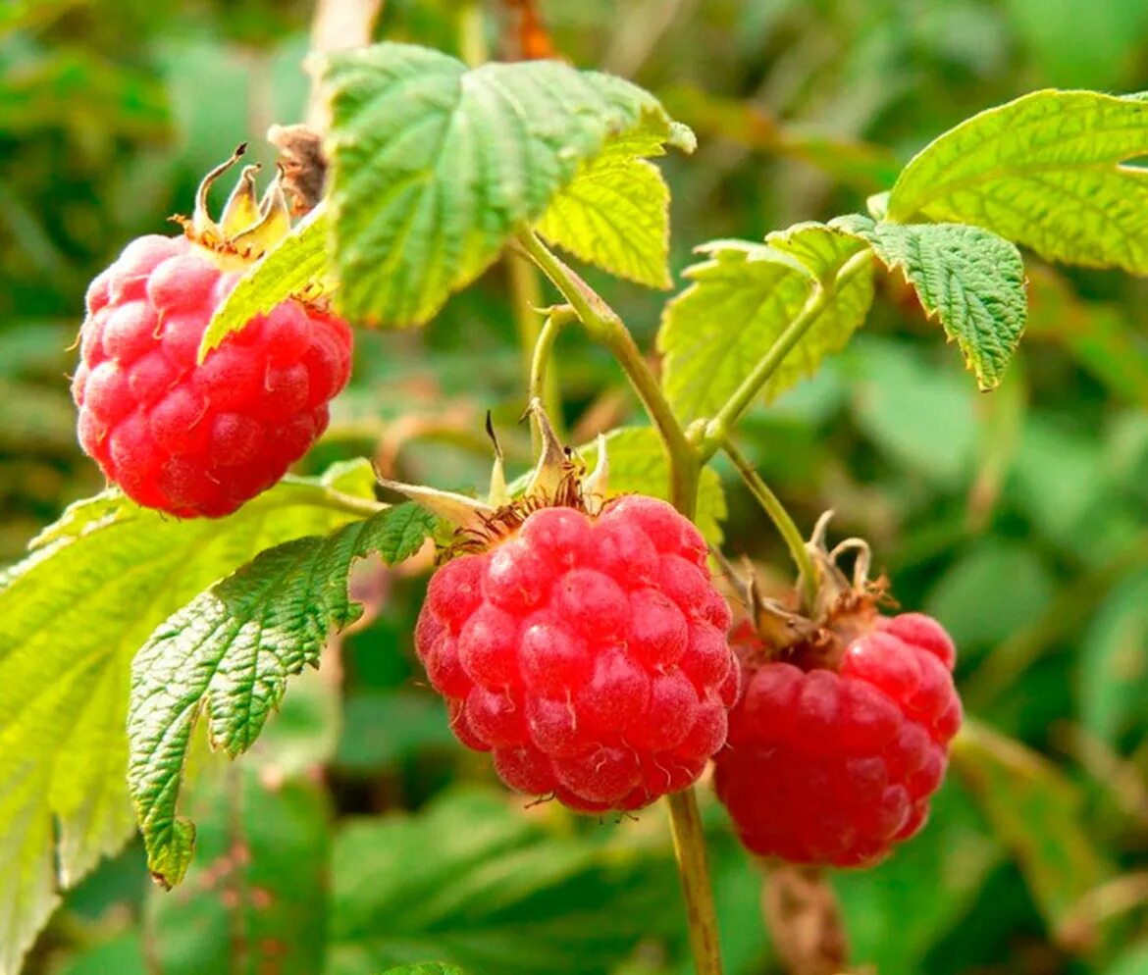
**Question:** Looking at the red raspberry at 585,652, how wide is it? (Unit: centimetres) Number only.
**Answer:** 2.0

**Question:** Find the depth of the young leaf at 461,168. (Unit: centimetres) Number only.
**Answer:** 13.9

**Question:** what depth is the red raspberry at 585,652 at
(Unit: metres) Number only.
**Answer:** 0.155

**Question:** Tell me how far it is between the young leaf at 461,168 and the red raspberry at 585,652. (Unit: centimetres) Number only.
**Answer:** 3.3

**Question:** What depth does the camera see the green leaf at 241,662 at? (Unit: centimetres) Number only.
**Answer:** 16.0

